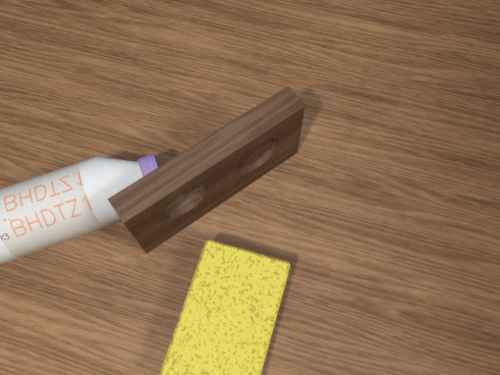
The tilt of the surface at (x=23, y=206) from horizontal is 8°.
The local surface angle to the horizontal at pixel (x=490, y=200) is 0°.
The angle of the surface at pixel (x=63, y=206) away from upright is 62°.
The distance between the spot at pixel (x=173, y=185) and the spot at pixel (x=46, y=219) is 10 centimetres.
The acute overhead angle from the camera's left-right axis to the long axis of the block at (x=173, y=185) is 36°.
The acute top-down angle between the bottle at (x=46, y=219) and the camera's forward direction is 71°.
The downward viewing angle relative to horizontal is 68°.
